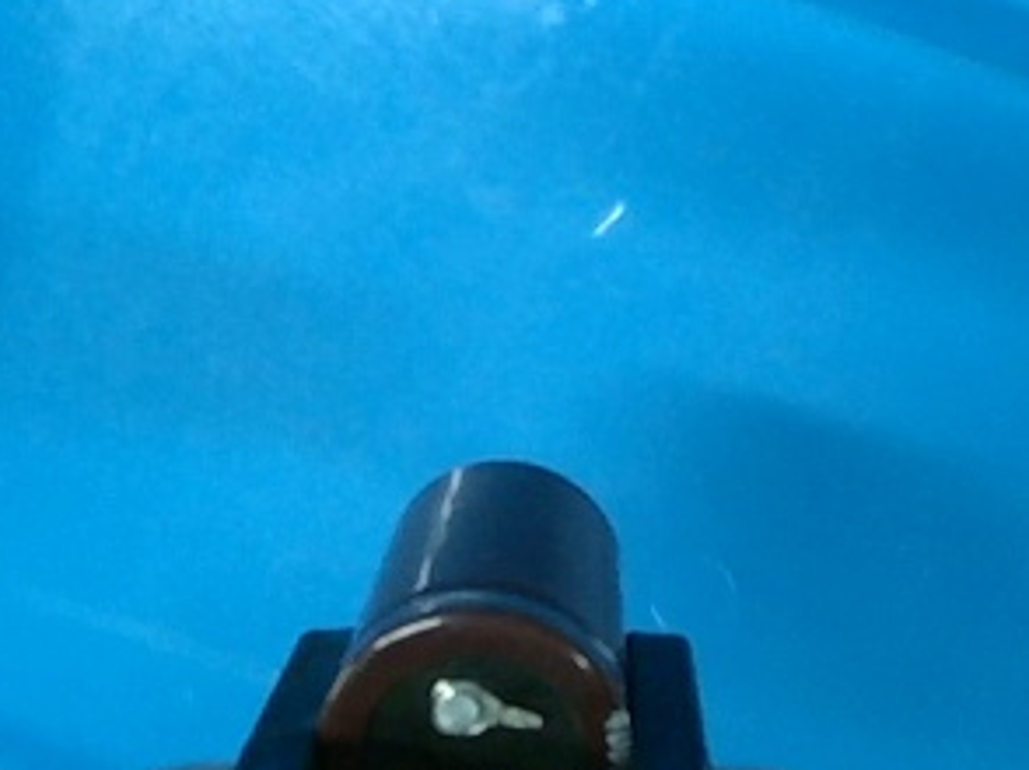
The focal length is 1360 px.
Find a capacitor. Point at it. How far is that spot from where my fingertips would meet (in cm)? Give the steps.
Where the fingertips would meet: pixel (489, 762), depth ≈ 16.4 cm
Capacitor: pixel (474, 715), depth ≈ 13.4 cm
Ahead = object depth − fingertip depth = 13.4 − 16.4 = -3.0 cm
Right of the fingertips ≈ 0.0 cm
Down from the fingertips ≈ -1.6 cm
Distance = √(ahead² + right² + down²) = √((-3.0)² + 0.0² + (-1.6)²) = 3.4 cm
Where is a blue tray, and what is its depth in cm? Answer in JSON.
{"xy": [257, 85], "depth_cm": 24.3}
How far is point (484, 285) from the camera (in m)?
0.25
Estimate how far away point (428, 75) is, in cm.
24.0
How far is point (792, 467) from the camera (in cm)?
24.7
